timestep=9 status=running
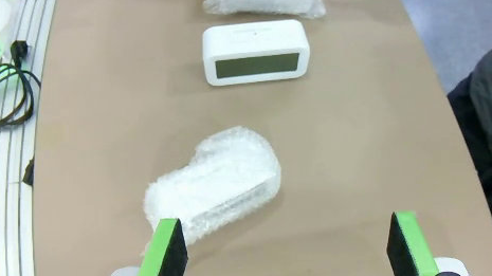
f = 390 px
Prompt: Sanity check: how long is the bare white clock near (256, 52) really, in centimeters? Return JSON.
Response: {"result_cm": 13.5}

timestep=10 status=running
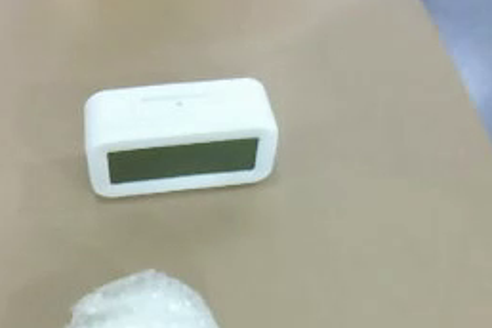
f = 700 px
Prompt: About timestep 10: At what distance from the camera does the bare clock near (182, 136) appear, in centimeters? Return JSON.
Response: {"result_cm": 47.0}

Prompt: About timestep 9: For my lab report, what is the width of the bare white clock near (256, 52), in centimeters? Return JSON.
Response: {"result_cm": 8.0}

